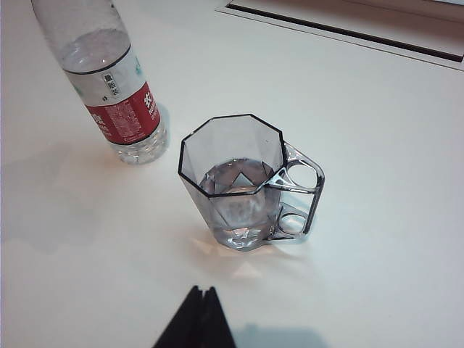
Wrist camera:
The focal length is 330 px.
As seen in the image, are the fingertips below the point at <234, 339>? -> No.
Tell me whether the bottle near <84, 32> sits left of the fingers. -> Yes
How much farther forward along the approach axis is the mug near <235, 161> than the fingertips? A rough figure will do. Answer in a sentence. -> Along the gripper's pointing direction, the mug near <235, 161> lies ahead of the fingertips by 19 cm.
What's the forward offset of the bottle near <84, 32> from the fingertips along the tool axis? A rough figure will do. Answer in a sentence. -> Depth-wise, along the approach, the bottle near <84, 32> lies in front of the fingers by 21 cm.
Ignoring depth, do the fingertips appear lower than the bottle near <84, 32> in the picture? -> Yes.
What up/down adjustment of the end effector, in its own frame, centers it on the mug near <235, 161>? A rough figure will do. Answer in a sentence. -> For the arm to point straight at the mug near <235, 161>, its up/down shift in gripper coordinates is 6 cm down.
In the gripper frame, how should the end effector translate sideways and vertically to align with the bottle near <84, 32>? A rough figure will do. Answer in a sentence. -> The in-plane displacement from the gripper axis to the bottle near <84, 32> amounts to 11 cm left and 4 cm up.
